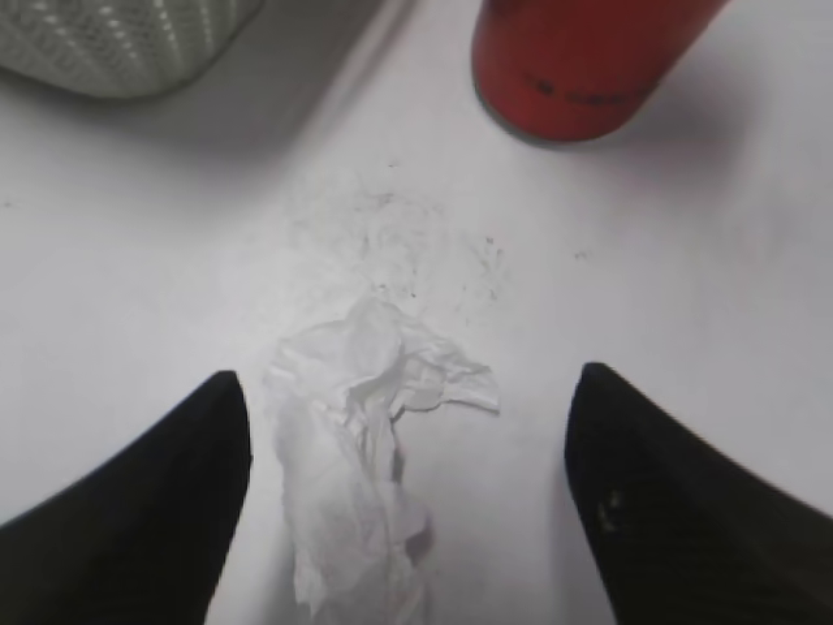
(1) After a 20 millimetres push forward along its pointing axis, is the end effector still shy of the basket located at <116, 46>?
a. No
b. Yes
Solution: b. Yes
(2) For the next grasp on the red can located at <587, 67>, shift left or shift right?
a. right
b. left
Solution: a. right
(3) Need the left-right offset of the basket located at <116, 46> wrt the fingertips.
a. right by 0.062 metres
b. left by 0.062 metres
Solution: b. left by 0.062 metres
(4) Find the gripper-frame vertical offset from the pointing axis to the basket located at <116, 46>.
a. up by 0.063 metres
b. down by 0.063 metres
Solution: a. up by 0.063 metres
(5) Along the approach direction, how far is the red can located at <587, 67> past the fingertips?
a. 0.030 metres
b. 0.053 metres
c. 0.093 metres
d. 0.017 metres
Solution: b. 0.053 metres
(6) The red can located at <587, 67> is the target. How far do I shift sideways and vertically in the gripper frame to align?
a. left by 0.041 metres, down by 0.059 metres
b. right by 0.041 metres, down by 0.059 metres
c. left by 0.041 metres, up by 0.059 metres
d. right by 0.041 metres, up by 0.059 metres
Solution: d. right by 0.041 metres, up by 0.059 metres
